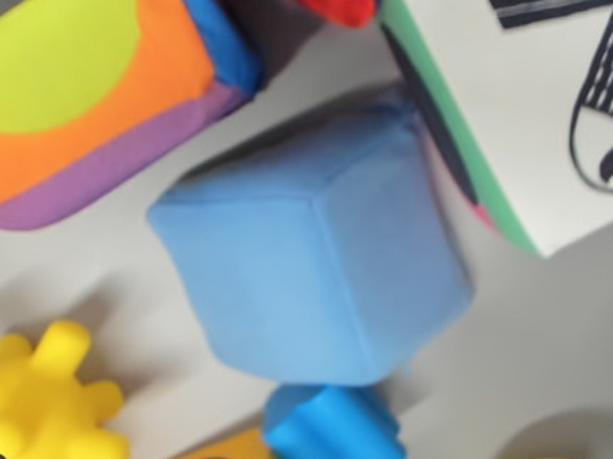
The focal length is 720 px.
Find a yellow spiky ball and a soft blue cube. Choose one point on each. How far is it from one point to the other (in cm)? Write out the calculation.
Yellow spiky ball: at (26, 414), depth ≈ 23.1 cm
Soft blue cube: at (310, 250), depth ≈ 21.4 cm
Gap in the image plane ≈ 10.4 cm
Depth gap = 23.1 − 21.4 = 1.7 cm
Straight-line distance = √(gap in the image plane² + depth gap²) = √(10.4² + 1.7²) = 10.5 cm
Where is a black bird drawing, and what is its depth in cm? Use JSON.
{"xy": [593, 73], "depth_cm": 17.1}
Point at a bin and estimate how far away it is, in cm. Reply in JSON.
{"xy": [580, 328], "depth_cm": 27.2}
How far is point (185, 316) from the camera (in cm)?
27.4
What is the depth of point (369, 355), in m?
0.228
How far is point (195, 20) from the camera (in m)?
0.171
